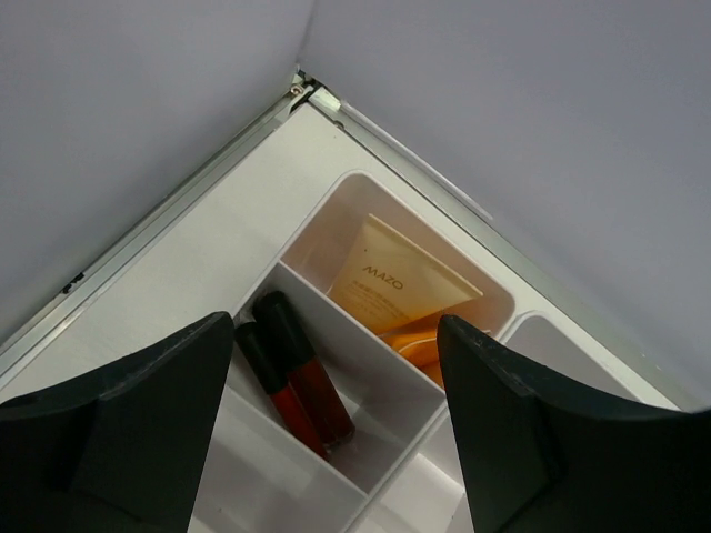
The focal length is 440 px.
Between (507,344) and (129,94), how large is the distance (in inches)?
8.56

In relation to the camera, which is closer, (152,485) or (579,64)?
(152,485)

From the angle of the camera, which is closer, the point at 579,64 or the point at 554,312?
the point at 579,64

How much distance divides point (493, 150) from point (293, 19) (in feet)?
0.58

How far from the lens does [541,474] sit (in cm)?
7.1

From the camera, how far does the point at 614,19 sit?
0.23 meters

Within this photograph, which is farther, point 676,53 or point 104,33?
point 676,53

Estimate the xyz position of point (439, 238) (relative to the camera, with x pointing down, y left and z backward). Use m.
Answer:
(-0.015, -0.037, -0.184)

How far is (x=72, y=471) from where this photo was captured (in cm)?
6.6

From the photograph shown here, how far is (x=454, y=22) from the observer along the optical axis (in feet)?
0.90

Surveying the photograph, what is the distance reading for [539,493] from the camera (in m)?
0.07

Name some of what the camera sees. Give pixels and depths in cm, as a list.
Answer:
- white box (333,194): 18.3 cm
- beige tube (402,283): 18.3 cm

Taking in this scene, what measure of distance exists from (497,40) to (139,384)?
0.28m

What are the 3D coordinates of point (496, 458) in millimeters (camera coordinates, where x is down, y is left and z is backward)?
(40, -31, -93)

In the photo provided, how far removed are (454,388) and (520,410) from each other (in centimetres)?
5.1

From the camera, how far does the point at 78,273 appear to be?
28.7cm

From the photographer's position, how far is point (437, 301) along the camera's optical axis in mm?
182

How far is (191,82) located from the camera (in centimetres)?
25.8
